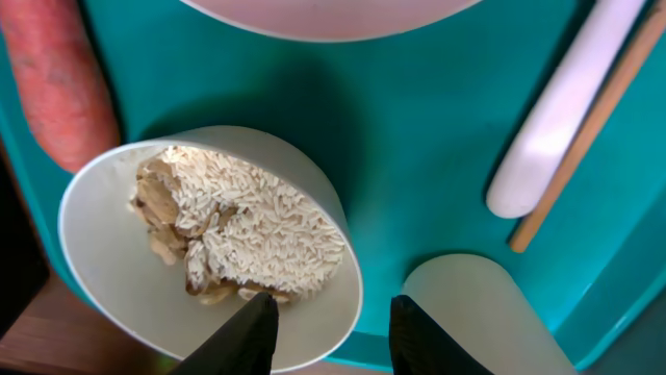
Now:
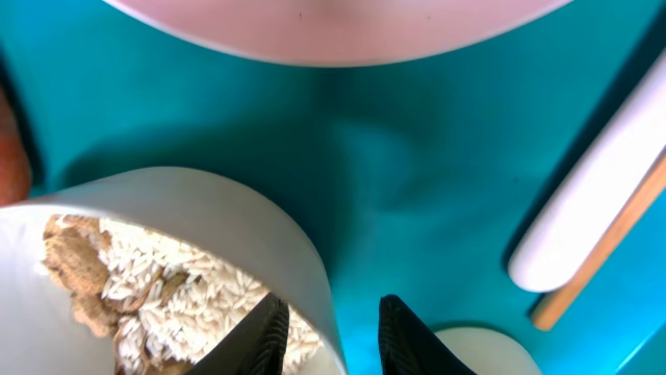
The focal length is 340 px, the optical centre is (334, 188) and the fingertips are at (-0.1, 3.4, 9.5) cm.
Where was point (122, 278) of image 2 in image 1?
[189, 212]
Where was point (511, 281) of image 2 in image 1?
[489, 211]
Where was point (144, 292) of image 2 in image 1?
[206, 221]
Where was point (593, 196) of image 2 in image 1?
[546, 135]
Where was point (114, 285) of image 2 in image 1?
[184, 218]
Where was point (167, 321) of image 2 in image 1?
[223, 243]
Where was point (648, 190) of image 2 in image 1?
[590, 126]
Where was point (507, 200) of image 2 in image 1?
[482, 143]
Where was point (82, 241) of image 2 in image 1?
[160, 184]
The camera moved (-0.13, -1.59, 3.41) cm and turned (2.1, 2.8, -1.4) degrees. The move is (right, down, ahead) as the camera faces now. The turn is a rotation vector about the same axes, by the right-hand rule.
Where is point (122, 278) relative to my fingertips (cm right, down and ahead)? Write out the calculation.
Same point in image 1: (189, 212)
Lens distortion: small
Corrected for the turn = (189, 212) rotated by (-2.1, -2.8, 1.4) degrees = (168, 221)
Shift in y = 221 - 278 = -57 px
Pixels from centre = 221 - 188 = 33 px
Depth = (focal length × move down - pixels from centre × move ahead) / shift = (340 × (-1.59) - 33 × 3.41) / (-57) = (-540.6 - 112.53) / (-57) = -653.13 / (-57) = 11.5 cm
Right of the camera = (x - centre x) × depth / focal length = (122 - 334) × 11.5 / 340 = -7.2 cm
Down from the camera = (y - centre y) × depth / focal length = (278 - 188) × 11.5 / 340 = 3.0 cm
From the fingertips = (right, down, depth) - fingertips = (-7.2, 3.0, 11.5) - (-0.1, 3.4, 9.5) = (-7.1, -0.4, 2.0) cm
If I closed now, would that point be between the fingertips? no
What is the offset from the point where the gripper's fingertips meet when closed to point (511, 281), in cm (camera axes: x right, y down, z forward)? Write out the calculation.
Same point in image 1: (489, 211)
Lens distortion: small
Corrected for the turn = (489, 211) rotated by (-2.1, -2.8, 1.4) degrees = (469, 226)
Shift in y = 226 - 281 = -55 px
Pixels from centre = 226 - 188 = 38 px
Depth = (focal length × move down - pixels from centre × move ahead) / shift = (340 × (-1.59) - 38 × 3.41) / (-55) = (-540.6 - 129.58) / (-55) = -670.18 / (-55) = 12.2 cm
Right of the camera = (x - centre x) × depth / focal length = (511 - 334) × 12.2 / 340 = 6.4 cm
Down from the camera = (y - centre y) × depth / focal length = (281 - 188) × 12.2 / 340 = 3.3 cm
From the fingertips = (right, down, depth) - fingertips = (6.4, 3.3, 12.2) - (-0.1, 3.4, 9.5) = (6.5, -0.1, 2.7) cm
If I closed now, would that point be between the fingertips? no
